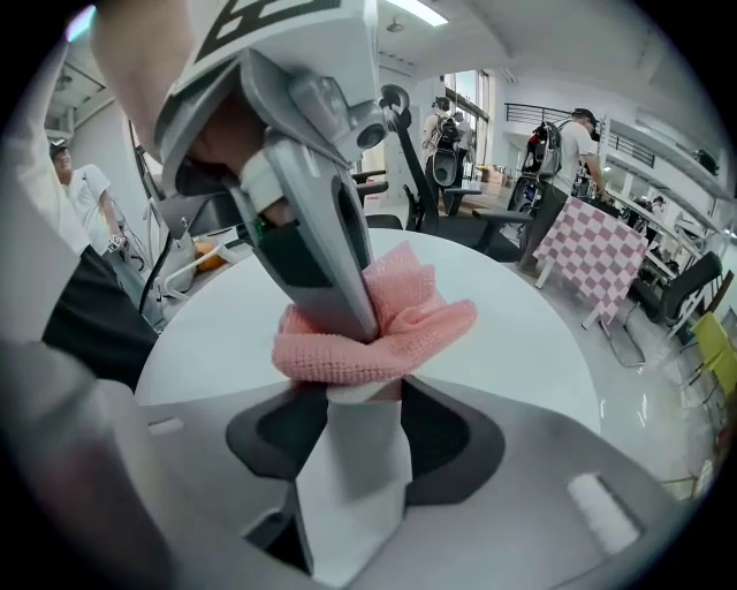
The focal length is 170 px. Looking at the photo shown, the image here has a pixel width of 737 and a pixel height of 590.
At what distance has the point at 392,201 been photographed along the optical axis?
288.3 cm

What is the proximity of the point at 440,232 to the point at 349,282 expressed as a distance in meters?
0.867

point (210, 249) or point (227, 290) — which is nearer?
point (227, 290)

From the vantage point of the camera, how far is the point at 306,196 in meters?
0.062

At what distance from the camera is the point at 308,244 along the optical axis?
0.225 feet

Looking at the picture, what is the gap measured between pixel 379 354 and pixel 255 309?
6.49 inches

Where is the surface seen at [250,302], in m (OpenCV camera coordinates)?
(-0.146, 0.014, 0.194)

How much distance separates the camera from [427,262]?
231 millimetres

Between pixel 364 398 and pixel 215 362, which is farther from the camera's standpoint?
pixel 215 362

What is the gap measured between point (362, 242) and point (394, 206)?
3101 mm

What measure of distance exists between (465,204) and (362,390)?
3.254m

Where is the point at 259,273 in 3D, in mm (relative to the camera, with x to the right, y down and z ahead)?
(-164, -27, 241)

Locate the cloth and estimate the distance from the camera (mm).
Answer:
[409, 335], 102 mm

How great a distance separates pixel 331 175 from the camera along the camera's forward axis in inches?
3.31

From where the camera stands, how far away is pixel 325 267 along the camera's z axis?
0.075 m

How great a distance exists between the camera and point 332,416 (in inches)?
3.97

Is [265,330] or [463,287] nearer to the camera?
[265,330]

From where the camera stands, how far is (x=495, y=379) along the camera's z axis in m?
0.107
